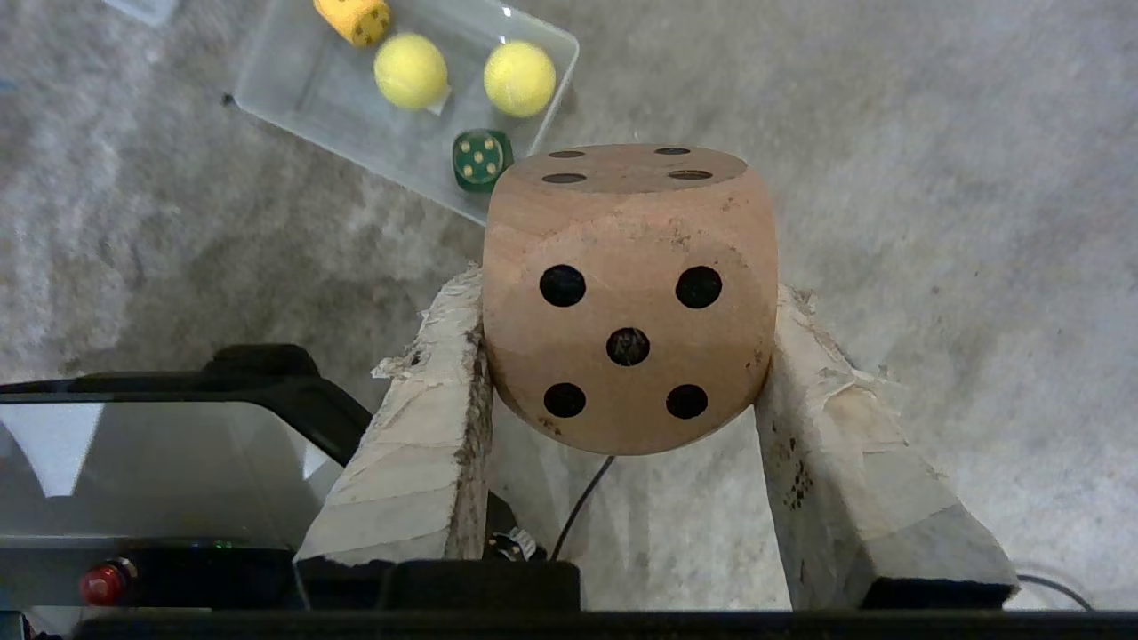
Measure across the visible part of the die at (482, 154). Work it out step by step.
Physical size ≈ 5.6 cm
Opposite edges: (482, 129), (482, 192)
Apparent size = 192 - 129 = 63 px
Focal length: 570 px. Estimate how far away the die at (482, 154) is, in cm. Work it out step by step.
Depth = focal length × physical size / apparent size = 570 × 5.6 / 63 = 50.7 cm
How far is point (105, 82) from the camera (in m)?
0.59
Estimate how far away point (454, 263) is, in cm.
59.0
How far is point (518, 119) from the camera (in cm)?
55.8
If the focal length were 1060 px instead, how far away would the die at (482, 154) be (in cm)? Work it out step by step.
Depth = focal length × physical size / apparent size = 1060 × 5.6 / 63 = 94.2 cm
